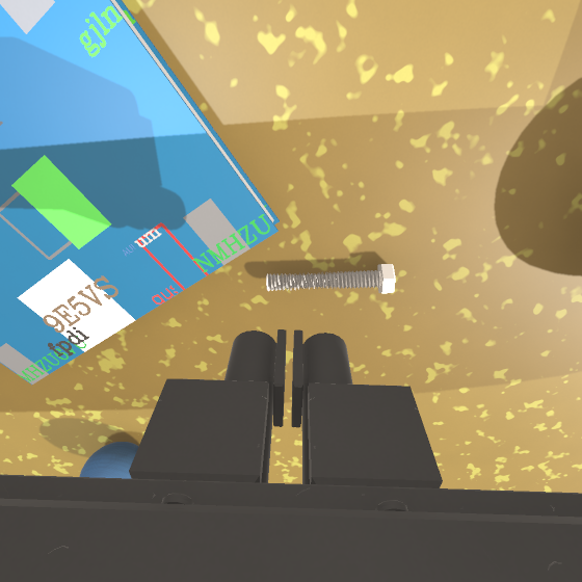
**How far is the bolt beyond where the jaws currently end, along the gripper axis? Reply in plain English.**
5.4 cm or so.

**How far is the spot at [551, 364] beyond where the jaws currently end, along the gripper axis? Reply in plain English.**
6.2 cm or so.

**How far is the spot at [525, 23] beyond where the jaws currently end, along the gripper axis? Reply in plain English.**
6.3 cm or so.

